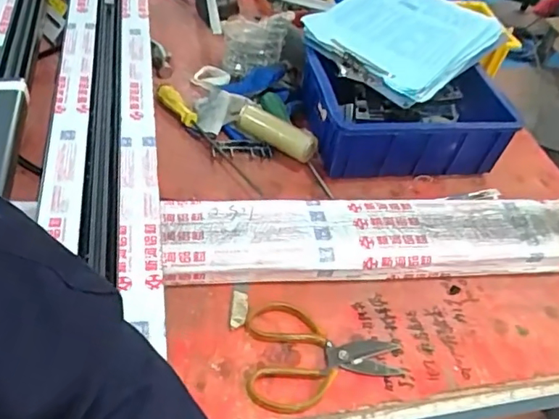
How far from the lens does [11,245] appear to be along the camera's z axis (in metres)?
0.26

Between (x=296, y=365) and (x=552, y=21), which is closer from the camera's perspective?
(x=296, y=365)

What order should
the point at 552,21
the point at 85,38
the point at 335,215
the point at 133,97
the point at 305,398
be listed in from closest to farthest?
1. the point at 305,398
2. the point at 335,215
3. the point at 133,97
4. the point at 85,38
5. the point at 552,21

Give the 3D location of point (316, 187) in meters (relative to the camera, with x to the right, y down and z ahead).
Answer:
(0.053, -0.032, 0.749)

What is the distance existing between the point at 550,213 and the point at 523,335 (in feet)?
0.60

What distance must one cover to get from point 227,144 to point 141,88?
15.0 centimetres

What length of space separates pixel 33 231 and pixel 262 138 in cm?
52.0

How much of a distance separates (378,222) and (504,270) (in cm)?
17.7

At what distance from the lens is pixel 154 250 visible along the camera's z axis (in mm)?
563

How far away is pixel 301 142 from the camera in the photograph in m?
0.76

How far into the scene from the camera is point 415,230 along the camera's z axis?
0.66 metres

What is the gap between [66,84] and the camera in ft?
2.37

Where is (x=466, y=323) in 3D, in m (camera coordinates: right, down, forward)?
(0.225, 0.137, 0.636)

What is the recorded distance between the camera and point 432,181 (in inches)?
30.89

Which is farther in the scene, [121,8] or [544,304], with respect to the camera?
[121,8]

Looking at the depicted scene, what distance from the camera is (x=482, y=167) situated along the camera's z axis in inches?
31.19

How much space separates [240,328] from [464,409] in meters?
0.27

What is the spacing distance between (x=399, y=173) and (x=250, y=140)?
0.759 feet

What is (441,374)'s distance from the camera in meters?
0.59

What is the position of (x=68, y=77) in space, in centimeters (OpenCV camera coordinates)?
(-30.3, -19.0, 72.9)

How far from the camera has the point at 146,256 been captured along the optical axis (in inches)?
21.90

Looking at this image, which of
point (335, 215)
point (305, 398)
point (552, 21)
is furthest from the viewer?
point (552, 21)

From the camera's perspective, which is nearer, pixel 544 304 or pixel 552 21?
pixel 544 304
